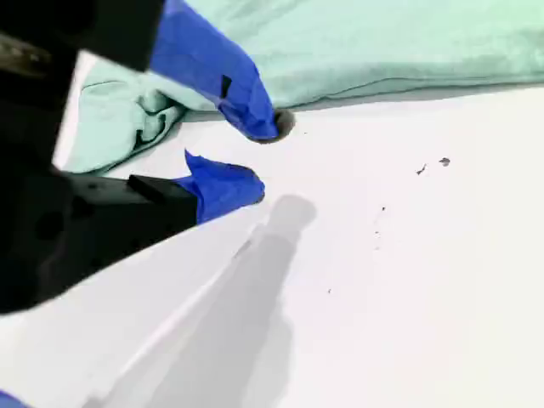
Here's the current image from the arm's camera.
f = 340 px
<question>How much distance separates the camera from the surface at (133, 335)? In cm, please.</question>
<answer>14.6</answer>
